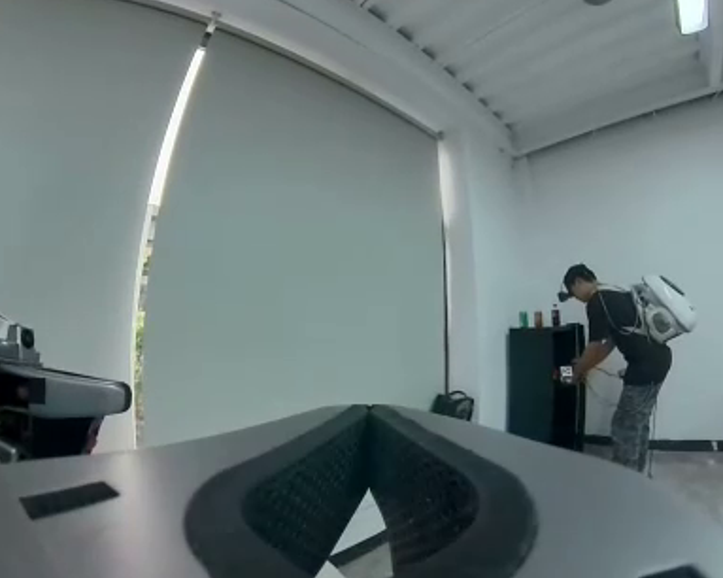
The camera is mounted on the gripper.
Estimate depth: the spot at (431, 193). (Unit: m) Just the number.
Answer: 1.94
Estimate depth: the spot at (442, 248). (Unit: m) Just the number.
Answer: 1.96
Estimate depth: the spot at (238, 157). (Unit: m) Just the number.
Answer: 1.12
Estimate depth: the spot at (527, 261). (Unit: m) Just the number.
Answer: 2.37
